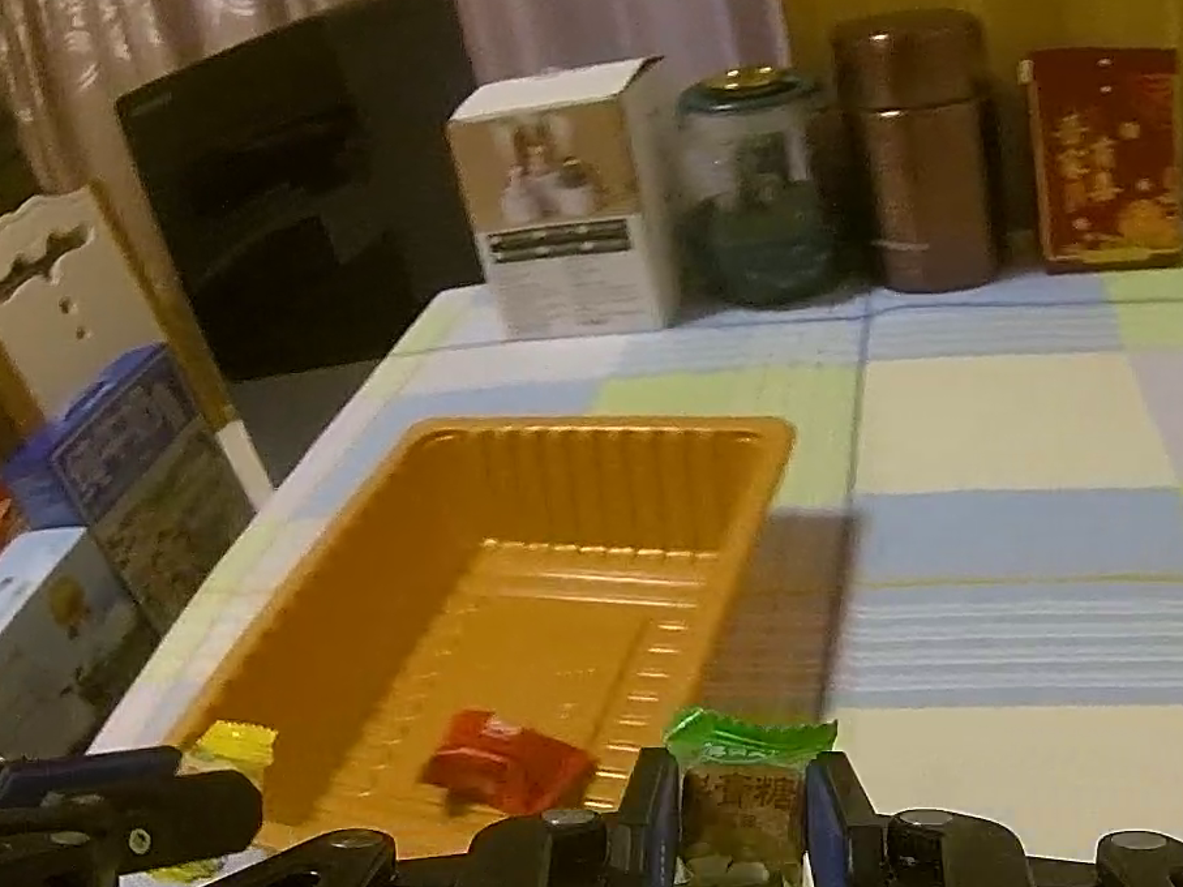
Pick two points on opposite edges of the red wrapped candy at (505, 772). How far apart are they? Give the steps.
Physical size ≈ 6.1 cm
Opposite edges: (438, 746), (581, 801)
Size in the image = √((581 − 438)² + (801 − 746)²) = 153 px
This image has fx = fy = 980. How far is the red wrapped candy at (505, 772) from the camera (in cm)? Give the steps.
Depth = focal length × physical size / size in the image = 980 × 6.1 / 153 = 39.1 cm
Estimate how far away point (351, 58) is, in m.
0.788
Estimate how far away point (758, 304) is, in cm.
69.6
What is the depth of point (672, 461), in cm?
47.1
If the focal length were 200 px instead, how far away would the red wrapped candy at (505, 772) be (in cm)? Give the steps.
Depth = focal length × physical size / size in the image = 200 × 6.1 / 153 = 8.0 cm
